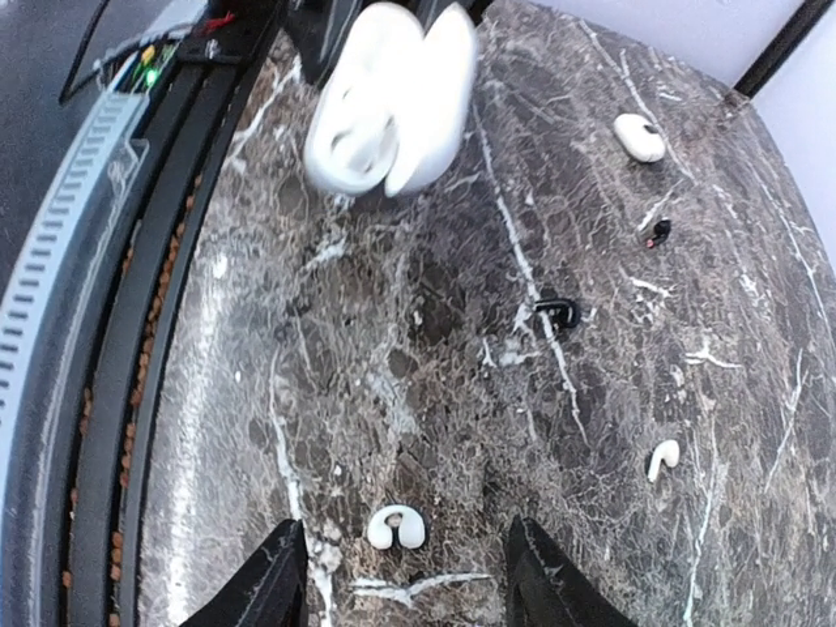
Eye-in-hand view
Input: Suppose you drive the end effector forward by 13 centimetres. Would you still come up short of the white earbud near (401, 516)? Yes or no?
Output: No.
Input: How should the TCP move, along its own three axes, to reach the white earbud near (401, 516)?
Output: Left 0.3 centimetres / down 9.5 centimetres / forward 8.3 centimetres.
